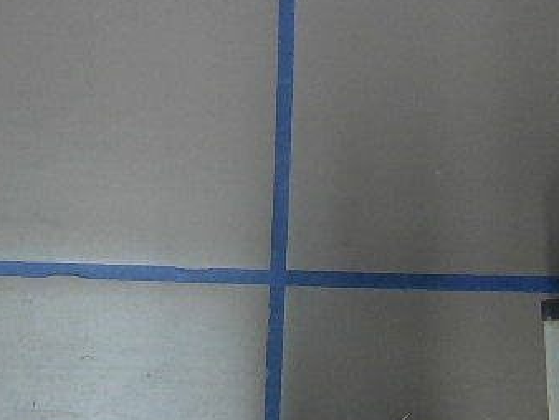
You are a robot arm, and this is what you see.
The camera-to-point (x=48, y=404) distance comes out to 18 inches.
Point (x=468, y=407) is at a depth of 19 inches.
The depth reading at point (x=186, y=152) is 19 inches.
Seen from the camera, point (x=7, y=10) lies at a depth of 19 inches.
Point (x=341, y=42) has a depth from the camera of 20 inches.
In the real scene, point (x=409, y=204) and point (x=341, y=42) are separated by 4 inches, point to point.
